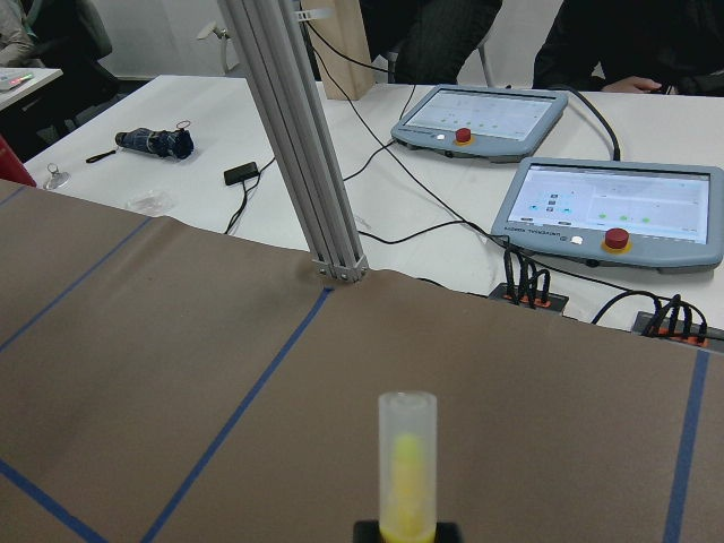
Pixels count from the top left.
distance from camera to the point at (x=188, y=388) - 59.6 cm.
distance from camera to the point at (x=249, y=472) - 50.4 cm.
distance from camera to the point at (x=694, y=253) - 66.9 cm.
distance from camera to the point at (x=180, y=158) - 124.7 cm.
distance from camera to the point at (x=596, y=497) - 42.2 cm.
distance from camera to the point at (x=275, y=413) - 54.5 cm.
